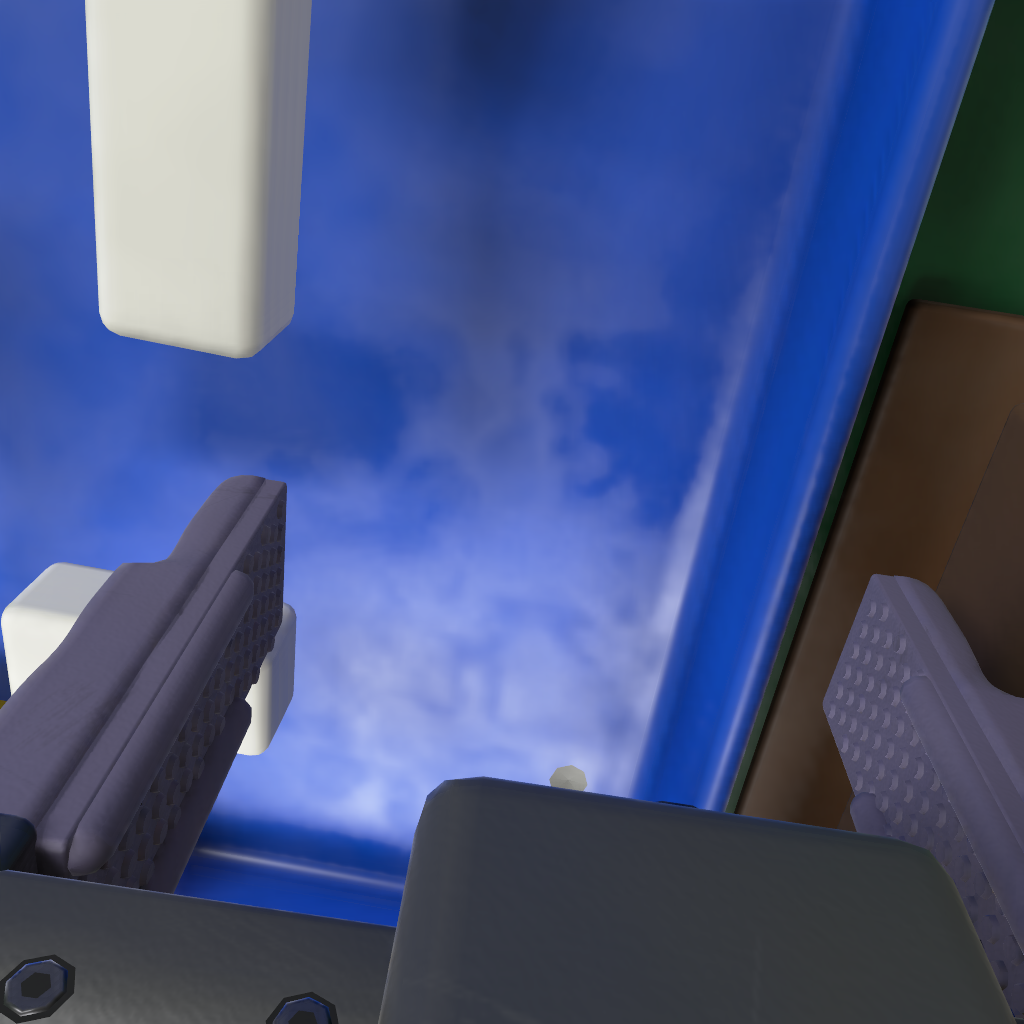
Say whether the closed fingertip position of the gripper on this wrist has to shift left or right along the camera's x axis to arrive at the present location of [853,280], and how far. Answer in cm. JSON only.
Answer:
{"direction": "right", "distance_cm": 5.1}

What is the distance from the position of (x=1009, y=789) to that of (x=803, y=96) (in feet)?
0.486

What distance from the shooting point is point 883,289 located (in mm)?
163

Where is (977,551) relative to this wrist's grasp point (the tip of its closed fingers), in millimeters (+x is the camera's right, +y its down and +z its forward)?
(71, -8, 5)

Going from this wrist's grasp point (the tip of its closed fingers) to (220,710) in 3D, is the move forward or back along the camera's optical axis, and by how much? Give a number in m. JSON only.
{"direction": "back", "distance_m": 0.030}

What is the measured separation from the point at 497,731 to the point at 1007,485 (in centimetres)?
17.2

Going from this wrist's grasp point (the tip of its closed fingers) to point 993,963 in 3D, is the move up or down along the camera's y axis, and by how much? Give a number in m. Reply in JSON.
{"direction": "down", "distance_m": 0.035}

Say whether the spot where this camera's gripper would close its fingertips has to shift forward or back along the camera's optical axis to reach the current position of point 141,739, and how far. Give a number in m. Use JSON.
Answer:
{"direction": "back", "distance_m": 0.060}

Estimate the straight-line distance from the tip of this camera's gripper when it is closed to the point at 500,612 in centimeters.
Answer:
11.0

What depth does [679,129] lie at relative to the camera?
202 millimetres

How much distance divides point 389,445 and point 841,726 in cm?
13.6

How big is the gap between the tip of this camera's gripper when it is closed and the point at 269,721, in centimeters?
7.9

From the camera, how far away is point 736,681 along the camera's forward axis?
20.6 centimetres

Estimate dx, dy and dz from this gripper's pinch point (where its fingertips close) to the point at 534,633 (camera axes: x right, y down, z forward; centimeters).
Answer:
(-0.3, 2.0, 11.0)

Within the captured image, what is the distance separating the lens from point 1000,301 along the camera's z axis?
0.720 feet

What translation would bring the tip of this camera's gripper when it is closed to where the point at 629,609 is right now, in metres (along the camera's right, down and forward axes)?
(0.023, 0.013, 0.103)

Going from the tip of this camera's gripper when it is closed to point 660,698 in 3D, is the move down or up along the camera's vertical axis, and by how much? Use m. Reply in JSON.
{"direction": "down", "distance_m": 0.040}

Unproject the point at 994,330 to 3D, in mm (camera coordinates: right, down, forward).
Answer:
(110, -41, 214)

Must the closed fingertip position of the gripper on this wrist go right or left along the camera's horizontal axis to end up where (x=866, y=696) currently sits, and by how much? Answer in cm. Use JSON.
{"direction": "right", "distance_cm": 4.6}

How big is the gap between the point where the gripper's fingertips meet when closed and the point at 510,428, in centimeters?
8.9
